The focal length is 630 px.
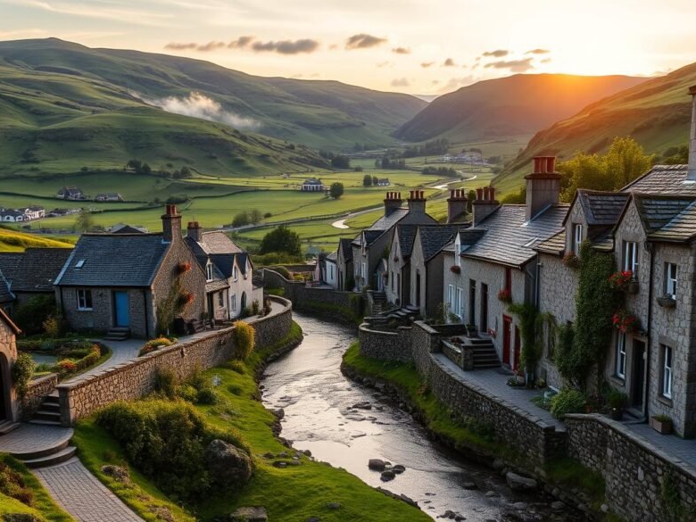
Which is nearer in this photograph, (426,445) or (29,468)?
(29,468)

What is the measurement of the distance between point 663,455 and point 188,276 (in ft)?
105

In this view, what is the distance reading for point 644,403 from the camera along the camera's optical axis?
22.3 meters

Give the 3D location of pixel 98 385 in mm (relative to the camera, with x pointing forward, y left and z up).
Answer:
(25365, 9937, -4946)

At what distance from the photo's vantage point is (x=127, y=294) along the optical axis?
38.8 m

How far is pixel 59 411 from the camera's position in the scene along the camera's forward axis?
2384cm

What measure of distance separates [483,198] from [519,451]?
24.3m

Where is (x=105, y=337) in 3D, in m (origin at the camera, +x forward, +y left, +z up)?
(38.70, 14.73, -4.67)

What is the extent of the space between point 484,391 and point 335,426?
316 inches

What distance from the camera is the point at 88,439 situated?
22.8m

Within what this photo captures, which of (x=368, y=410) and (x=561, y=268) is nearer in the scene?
(x=561, y=268)

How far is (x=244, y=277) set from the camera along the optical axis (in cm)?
5385

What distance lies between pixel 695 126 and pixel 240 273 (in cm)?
3673

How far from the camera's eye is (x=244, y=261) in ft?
179

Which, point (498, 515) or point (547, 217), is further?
point (547, 217)

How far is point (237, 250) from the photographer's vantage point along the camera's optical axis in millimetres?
60749

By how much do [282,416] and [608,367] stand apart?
16.6 m

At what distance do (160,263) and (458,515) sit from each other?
80.9ft

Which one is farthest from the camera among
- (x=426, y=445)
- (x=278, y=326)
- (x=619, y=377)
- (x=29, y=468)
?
(x=278, y=326)

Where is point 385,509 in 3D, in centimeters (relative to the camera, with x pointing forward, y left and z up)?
(2096, -126, -824)

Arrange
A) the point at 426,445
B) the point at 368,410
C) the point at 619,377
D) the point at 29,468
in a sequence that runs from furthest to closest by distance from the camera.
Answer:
the point at 368,410 → the point at 426,445 → the point at 619,377 → the point at 29,468

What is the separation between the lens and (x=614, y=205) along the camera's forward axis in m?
25.9

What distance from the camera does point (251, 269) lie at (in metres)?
55.7
